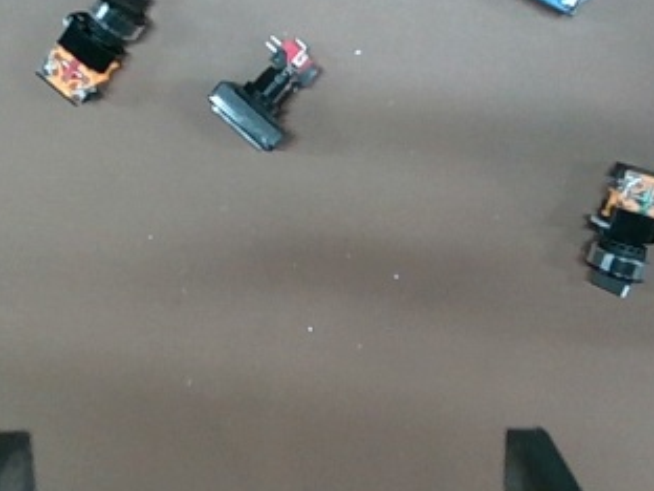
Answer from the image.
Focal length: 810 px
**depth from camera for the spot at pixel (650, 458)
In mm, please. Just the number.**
551

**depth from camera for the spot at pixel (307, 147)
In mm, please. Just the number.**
511

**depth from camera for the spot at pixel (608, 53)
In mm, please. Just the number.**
478

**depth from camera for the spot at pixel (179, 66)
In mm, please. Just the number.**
503

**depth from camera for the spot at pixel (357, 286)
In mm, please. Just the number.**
535

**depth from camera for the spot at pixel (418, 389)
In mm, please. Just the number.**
552

